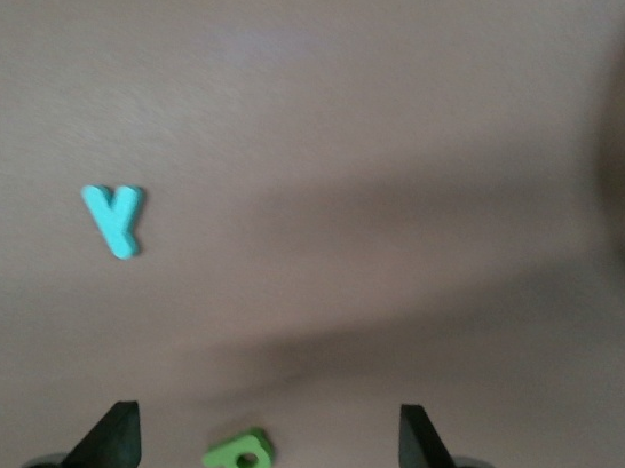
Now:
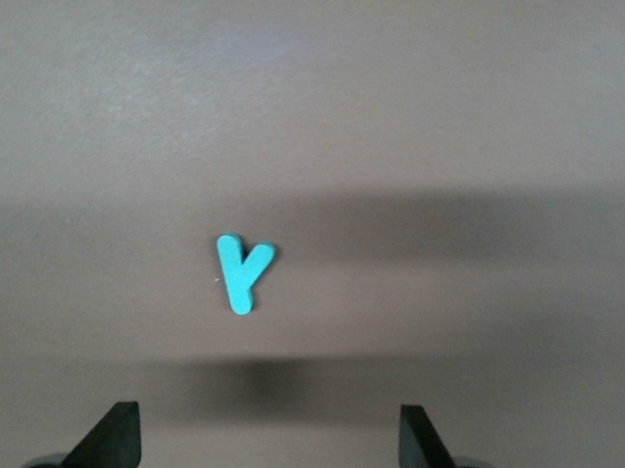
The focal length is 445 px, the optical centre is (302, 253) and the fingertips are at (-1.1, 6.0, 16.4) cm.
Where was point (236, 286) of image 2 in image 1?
[110, 231]
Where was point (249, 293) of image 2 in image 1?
[127, 237]
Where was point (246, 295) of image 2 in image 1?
[123, 239]
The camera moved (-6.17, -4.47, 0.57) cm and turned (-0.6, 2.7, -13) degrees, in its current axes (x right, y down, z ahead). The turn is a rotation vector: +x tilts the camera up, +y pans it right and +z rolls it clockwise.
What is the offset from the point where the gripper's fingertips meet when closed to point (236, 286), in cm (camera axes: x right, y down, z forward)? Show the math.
In image 1: (110, 231)
Lens distortion: small
With the camera's turn undone = (110, 231) rotated by (0.6, -2.7, 13) degrees = (95, 180)
Parallax in x = 95 - 236 = -141 px
Pixels from centre = 95 - 302 = -207 px
Depth = (focal length * move right - pixels from centre * move ahead) / parallax = (445 * (-6.17) - (-207) * 0.57) / (-141) = (-2745.65 - (-117.99)) / (-141) = -2627.66 / (-141) = 18.6 cm
Right of the camera = (x - centre x) * depth / focal length = (236 - 302) * 18.6 / 445 = -2.8 cm
Down from the camera = (y - centre y) * depth / focal length = (286 - 253) * 18.6 / 445 = 1.4 cm
Offset = (right, down, depth) - fingertips = (-2.8, 1.4, 18.6) - (-1.1, 6.0, 16.4) = (-1.7, -4.6, 2.2) cm
Would the fingertips close on that exact spot? no
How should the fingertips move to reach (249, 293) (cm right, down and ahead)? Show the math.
In image 1: (127, 237)
Lens distortion: small
With the camera's turn undone = (127, 237) rotated by (0.6, -2.7, 13) degrees = (111, 190)
Parallax in x = 111 - 249 = -138 px
Pixels from centre = 111 - 302 = -191 px
Depth = (focal length * move right - pixels from centre * move ahead) / parallax = (445 * (-6.17) - (-191) * 0.57) / (-138) = (-2745.65 - (-108.87)) / (-138) = -2636.78 / (-138) = 19.1 cm
Right of the camera = (x - centre x) * depth / focal length = (249 - 302) * 19.1 / 445 = -2.3 cm
Down from the camera = (y - centre y) * depth / focal length = (293 - 253) * 19.1 / 445 = 1.7 cm
Offset = (right, down, depth) - fingertips = (-2.3, 1.7, 19.1) - (-1.1, 6.0, 16.4) = (-1.2, -4.3, 2.7) cm
Would the fingertips close on that exact spot? no
